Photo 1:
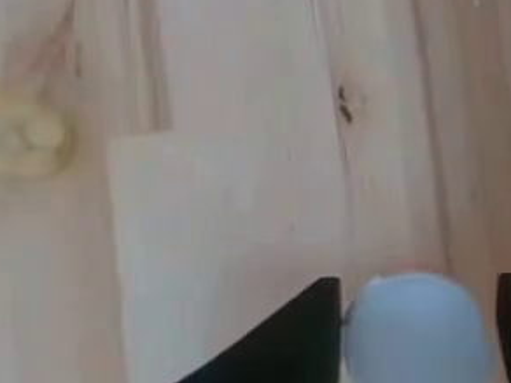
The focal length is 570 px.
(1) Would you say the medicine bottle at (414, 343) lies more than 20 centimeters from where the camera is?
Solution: No.
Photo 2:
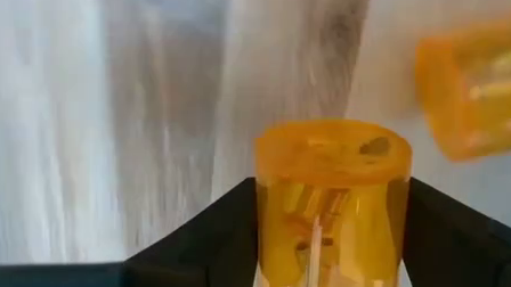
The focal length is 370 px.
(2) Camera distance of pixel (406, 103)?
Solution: 12.7 centimeters, roughly.
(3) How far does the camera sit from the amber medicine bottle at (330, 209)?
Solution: About 8.2 centimeters from the camera.
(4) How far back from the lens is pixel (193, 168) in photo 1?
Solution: It's about 17.6 centimeters away.
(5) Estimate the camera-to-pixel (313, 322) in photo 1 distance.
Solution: 8.2 centimeters.
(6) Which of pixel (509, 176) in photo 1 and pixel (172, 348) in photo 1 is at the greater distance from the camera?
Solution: Pixel (172, 348) in photo 1 is more distant.
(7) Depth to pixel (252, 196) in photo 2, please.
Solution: About 9.3 centimeters.
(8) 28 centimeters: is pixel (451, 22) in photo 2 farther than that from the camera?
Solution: No.
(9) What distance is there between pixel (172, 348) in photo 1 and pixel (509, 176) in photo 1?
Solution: The distance is about 11.1 centimeters.
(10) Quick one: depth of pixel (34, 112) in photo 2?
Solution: Approximately 13.3 centimeters.
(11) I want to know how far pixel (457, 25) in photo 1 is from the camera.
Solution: About 15.7 centimeters.
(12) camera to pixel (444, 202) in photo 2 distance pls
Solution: Close to 8.0 centimeters.
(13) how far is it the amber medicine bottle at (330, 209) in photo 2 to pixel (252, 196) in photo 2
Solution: ~2.0 centimeters
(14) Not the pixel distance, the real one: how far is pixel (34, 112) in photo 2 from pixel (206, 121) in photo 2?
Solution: approx 5.9 centimeters
